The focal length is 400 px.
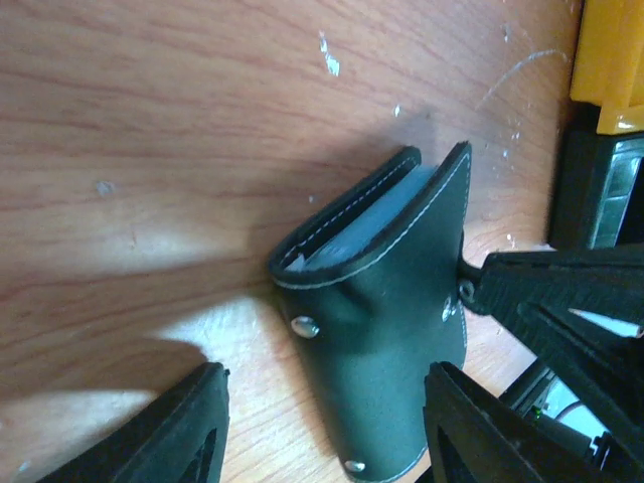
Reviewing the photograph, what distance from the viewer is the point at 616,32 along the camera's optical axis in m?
0.201

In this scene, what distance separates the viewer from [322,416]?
132 millimetres

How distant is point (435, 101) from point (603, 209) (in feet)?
0.611

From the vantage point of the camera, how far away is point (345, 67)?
0.328 ft

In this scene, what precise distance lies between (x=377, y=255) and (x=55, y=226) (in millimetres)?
65

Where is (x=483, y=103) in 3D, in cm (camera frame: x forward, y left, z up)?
(16.3, -6.9, 5.8)

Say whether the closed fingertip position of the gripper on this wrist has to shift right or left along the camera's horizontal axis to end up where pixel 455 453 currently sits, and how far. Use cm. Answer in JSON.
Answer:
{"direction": "right", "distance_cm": 2.7}

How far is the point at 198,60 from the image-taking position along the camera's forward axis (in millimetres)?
73

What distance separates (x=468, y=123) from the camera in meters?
0.158

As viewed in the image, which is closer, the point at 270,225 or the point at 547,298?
the point at 270,225

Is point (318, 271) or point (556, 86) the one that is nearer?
point (318, 271)

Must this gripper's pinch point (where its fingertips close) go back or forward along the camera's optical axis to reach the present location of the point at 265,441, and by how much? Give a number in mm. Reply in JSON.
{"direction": "forward", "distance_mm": 24}

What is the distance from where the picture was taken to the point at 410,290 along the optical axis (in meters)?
0.111

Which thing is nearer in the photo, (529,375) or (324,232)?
(324,232)

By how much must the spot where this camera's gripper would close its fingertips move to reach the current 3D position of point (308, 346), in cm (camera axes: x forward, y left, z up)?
(1.0, 0.4, 0.7)

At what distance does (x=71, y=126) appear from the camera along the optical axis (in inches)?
2.40

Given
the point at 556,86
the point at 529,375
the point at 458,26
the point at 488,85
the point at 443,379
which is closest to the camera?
the point at 443,379

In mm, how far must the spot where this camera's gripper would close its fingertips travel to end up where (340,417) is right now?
34

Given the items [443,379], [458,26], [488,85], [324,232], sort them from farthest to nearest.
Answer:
[488,85] > [458,26] > [324,232] > [443,379]

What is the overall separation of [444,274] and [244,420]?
0.249 ft

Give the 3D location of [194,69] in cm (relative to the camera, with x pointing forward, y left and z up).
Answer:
(7.2, 2.3, 3.2)

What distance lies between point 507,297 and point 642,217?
0.208 m

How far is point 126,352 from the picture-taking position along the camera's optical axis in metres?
0.078

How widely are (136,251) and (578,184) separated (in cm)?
28.4

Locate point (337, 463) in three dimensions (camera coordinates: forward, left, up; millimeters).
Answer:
(157, -8, -89)

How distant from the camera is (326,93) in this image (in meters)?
0.098

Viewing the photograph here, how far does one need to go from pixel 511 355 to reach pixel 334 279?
30.4 centimetres
